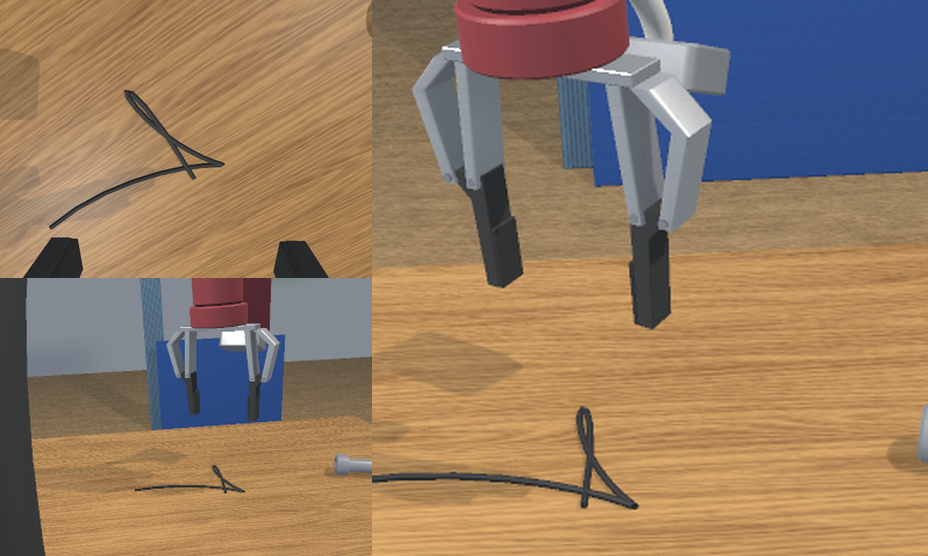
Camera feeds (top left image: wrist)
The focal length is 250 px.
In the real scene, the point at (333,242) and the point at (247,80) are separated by 17.7 centimeters, point to point.
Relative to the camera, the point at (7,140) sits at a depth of 19.4 centimeters.
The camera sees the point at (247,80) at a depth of 18.4 centimeters.
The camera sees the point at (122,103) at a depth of 18.7 centimeters.
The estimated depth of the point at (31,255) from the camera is 23.3 centimeters.
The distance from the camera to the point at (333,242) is 23.9 centimeters.
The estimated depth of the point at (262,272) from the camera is 24.9 centimeters.
